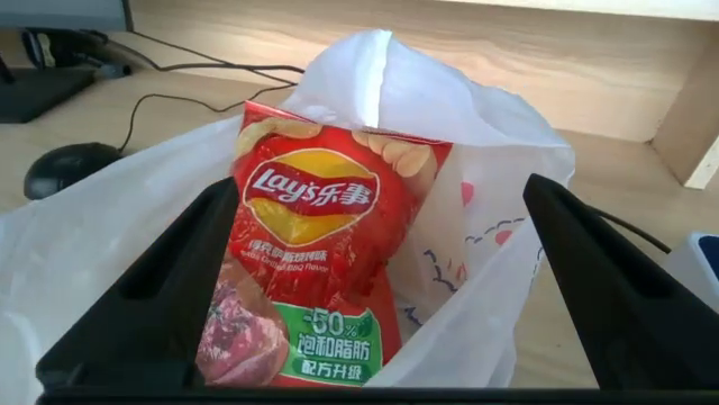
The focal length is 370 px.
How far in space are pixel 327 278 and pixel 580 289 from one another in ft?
0.39

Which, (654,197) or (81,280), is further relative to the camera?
(654,197)

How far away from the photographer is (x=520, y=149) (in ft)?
0.72

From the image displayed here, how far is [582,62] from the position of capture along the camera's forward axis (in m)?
0.44

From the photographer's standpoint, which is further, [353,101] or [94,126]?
[94,126]

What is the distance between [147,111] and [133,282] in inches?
20.65

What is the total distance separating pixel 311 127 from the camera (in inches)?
10.18

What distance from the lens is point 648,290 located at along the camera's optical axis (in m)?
0.08

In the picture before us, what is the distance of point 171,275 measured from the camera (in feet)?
0.26

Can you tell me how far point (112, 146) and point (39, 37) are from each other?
37.8 centimetres

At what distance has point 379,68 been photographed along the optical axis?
18.7 centimetres

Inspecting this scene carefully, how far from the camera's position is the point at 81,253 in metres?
0.23

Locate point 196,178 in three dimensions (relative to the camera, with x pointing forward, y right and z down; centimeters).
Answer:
(28.0, -12.3, -2.1)

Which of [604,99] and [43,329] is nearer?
[43,329]

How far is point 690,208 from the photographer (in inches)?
14.27

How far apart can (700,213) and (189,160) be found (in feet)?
1.53

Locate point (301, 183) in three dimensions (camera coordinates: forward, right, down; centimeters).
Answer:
(22.3, -3.4, -1.3)

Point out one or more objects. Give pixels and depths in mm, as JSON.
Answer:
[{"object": "chips bag", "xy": [327, 259], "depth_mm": 189}, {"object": "shopping bag", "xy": [473, 124], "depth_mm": 198}]
